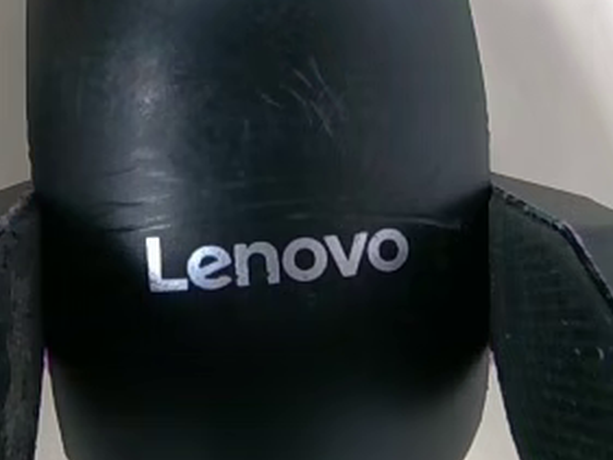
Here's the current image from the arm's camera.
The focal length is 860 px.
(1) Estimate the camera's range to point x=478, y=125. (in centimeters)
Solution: approximately 10.0 centimetres
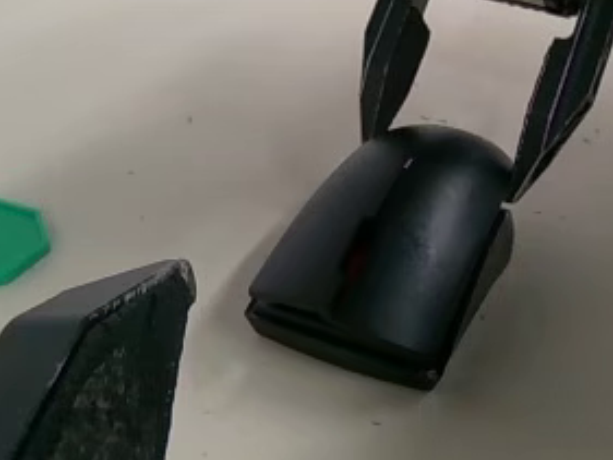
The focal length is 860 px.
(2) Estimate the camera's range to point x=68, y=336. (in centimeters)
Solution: approximately 7.4 centimetres
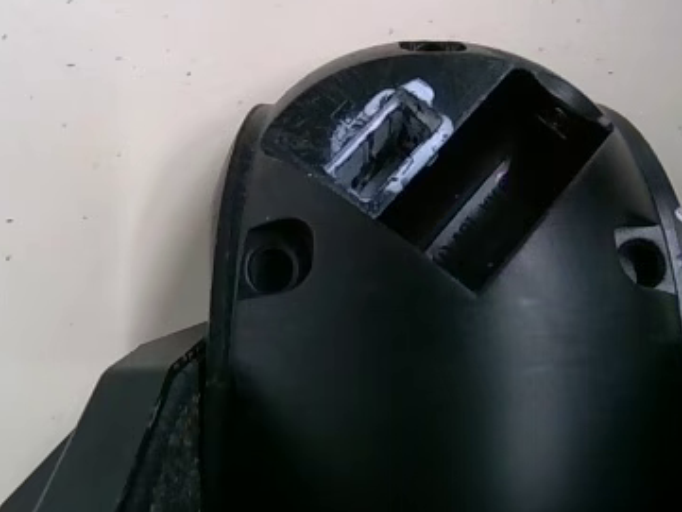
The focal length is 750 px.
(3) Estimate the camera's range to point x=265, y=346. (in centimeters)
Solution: approximately 7.9 centimetres
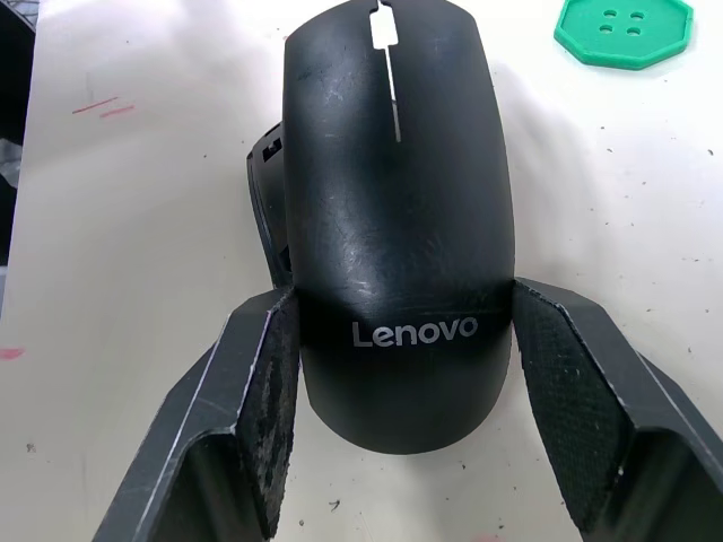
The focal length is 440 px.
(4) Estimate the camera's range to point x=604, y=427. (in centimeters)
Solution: approximately 6.0 centimetres
